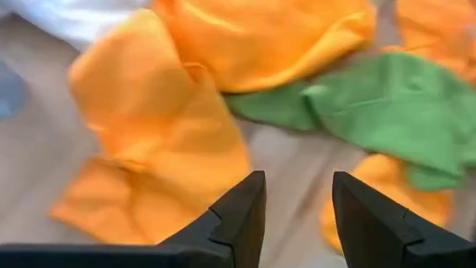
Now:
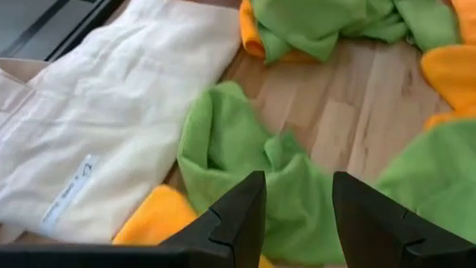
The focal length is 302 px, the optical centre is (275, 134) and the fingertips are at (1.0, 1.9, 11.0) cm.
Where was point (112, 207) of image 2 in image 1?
[101, 19]
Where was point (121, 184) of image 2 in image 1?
[113, 3]
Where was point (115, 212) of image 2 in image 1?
[102, 24]
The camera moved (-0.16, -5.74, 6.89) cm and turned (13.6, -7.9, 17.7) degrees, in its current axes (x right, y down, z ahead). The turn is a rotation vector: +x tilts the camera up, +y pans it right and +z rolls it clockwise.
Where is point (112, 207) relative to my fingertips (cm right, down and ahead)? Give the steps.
Match in image 1: (101, 19)
Lens distortion: small
Corrected for the turn = (101, 19) rotated by (-13.6, 7.9, -17.7) degrees = (145, 145)
Shift in y = 145 - 207 = -62 px
Pixels from centre = 145 - 134 = 11 px
Depth = (focal length * move down - pixels from centre * move ahead) / shift = (302 * (-5.74) - 11 * 6.89) / (-62) = (-1733.48 - 75.79) / (-62) = -1809.27 / (-62) = 29.2 cm
Right of the camera = (x - centre x) * depth / focal length = (112 - 275) * 29.2 / 302 = -15.8 cm
Down from the camera = (y - centre y) * depth / focal length = (207 - 134) * 29.2 / 302 = 7.1 cm
Offset = (right, down, depth) - fingertips = (-15.8, 7.1, 29.2) - (1.0, 1.9, 11.0) = (-16.8, 5.2, 18.2) cm
Between the fingers? no
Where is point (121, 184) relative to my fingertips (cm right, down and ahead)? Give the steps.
Match in image 1: (113, 3)
Lens distortion: small
Corrected for the turn = (113, 3) rotated by (-13.6, 7.9, -17.7) degrees = (152, 128)
Shift in y = 128 - 184 = -56 px
Pixels from centre = 128 - 134 = -6 px
Depth = (focal length * move down - pixels from centre * move ahead) / shift = (302 * (-5.74) - (-6) * 6.89) / (-56) = (-1733.48 - (-41.34)) / (-56) = -1692.14 / (-56) = 30.2 cm
Right of the camera = (x - centre x) * depth / focal length = (121 - 275) * 30.2 / 302 = -15.4 cm
Down from the camera = (y - centre y) * depth / focal length = (184 - 134) * 30.2 / 302 = 5.0 cm
Offset = (right, down, depth) - fingertips = (-15.4, 5.0, 30.2) - (1.0, 1.9, 11.0) = (-16.4, 3.1, 19.2) cm
Between the fingers? no
